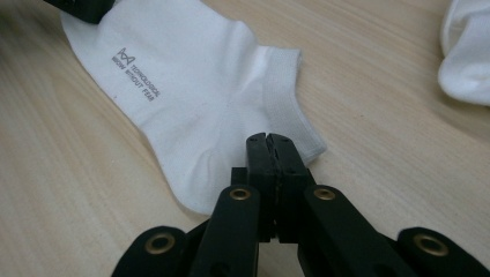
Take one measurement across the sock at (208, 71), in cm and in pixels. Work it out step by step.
Physical size ≈ 7.8 cm
Edges: (134, 124), (254, 39)
Apparent size = sqrt((254 - 134)^2 + (124 - 39)^2) = 147 px
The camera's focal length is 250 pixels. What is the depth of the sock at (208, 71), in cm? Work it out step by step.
Depth = focal length * physical size / apparent size = 250 * 7.8 / 147 = 13.3 cm
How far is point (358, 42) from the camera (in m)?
0.14
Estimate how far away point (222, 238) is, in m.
0.05
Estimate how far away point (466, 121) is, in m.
0.12
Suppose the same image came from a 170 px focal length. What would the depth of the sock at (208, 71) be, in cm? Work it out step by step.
Depth = focal length * physical size / apparent size = 170 * 7.8 / 147 = 9.0 cm
